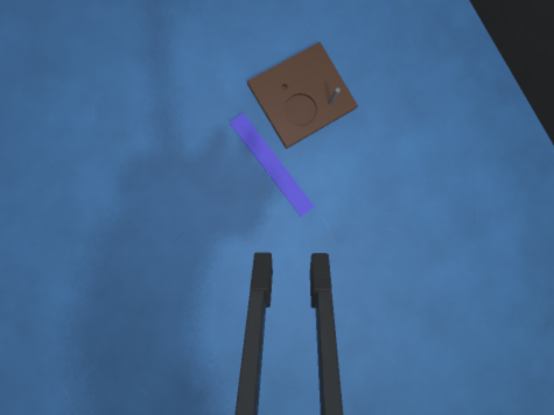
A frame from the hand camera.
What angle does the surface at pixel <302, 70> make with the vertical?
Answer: 90 degrees
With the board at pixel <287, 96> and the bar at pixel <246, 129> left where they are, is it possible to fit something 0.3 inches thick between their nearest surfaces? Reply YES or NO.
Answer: YES
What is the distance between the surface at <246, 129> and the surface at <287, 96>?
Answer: 2.1 inches
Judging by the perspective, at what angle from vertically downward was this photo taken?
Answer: 3 degrees
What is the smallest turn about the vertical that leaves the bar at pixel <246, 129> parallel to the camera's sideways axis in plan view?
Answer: 53 degrees
